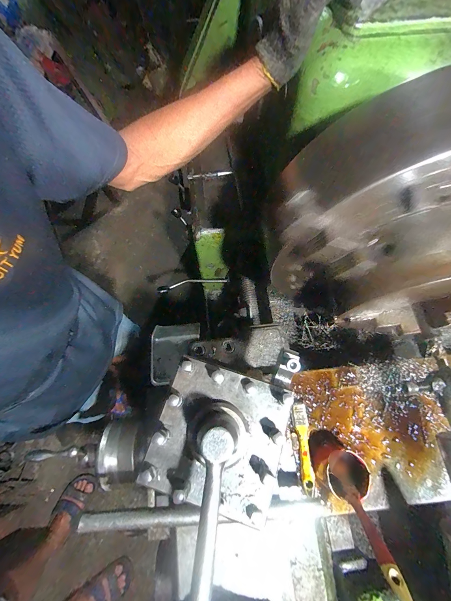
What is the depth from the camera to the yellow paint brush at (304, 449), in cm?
41.9
